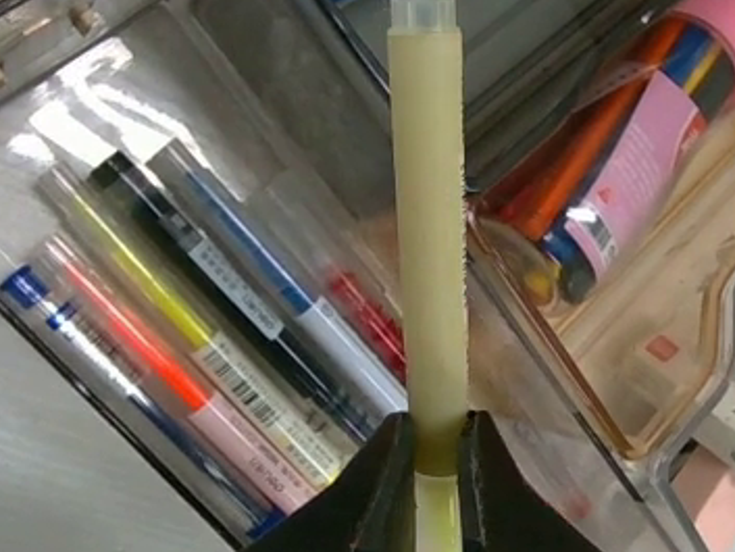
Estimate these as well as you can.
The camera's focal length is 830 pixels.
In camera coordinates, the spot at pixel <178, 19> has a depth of 215 mm.
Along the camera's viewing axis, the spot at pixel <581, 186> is 211 mm out.
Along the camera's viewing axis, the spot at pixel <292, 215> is 219 mm out.
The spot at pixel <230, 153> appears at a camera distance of 218 mm.
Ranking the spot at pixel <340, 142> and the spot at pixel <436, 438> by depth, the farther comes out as the spot at pixel <340, 142>.
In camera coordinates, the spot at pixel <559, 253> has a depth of 209 mm.
